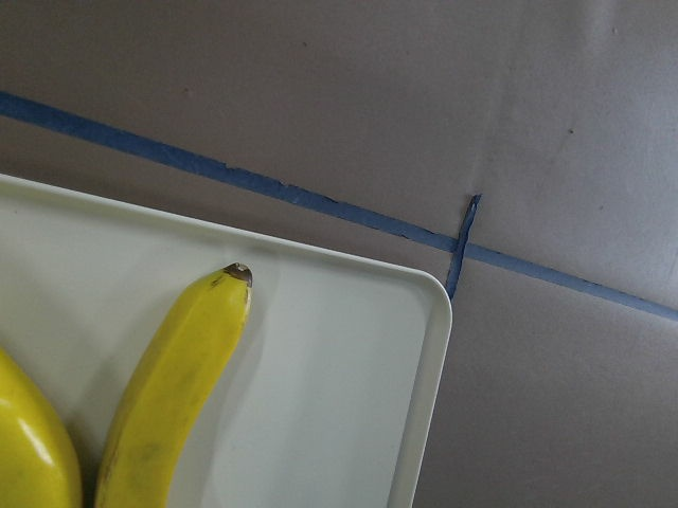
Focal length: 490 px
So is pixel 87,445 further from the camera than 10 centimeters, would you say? Yes
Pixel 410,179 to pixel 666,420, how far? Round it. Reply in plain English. It's about 39 centimeters.
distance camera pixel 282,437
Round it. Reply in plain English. Approximately 29 centimeters.
